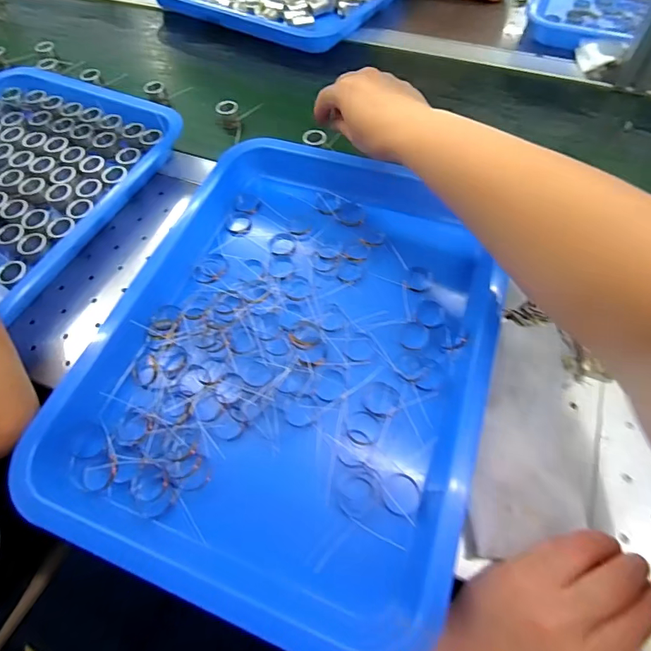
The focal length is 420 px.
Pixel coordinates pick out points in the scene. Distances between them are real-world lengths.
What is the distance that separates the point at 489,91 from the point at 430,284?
333 mm

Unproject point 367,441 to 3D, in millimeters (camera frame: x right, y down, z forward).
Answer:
(31, 84, 317)

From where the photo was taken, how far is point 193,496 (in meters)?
0.312

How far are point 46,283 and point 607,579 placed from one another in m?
0.471

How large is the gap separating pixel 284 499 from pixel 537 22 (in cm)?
67.7

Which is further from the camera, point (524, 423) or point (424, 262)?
point (424, 262)

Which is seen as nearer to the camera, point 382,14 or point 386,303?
point 386,303

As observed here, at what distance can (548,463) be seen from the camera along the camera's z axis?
30.6 centimetres

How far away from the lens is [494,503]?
287 millimetres

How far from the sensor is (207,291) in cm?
38.4

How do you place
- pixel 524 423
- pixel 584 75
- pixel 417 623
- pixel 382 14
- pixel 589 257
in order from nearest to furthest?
pixel 589 257, pixel 417 623, pixel 524 423, pixel 584 75, pixel 382 14

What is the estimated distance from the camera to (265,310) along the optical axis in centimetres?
36.9

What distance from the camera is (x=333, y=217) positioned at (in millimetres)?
417

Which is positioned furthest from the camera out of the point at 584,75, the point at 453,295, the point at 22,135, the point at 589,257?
the point at 584,75

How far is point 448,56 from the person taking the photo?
565 millimetres

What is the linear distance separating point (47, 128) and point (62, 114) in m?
0.026

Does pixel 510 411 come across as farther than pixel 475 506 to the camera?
Yes

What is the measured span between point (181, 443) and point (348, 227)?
241 millimetres

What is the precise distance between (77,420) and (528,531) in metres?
0.326

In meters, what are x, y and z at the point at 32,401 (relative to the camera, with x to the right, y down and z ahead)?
(-0.220, 0.056, 0.325)

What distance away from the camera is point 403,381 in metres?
0.337

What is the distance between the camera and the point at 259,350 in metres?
0.354

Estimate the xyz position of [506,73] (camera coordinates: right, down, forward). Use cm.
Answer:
(25.1, -34.8, 55.6)
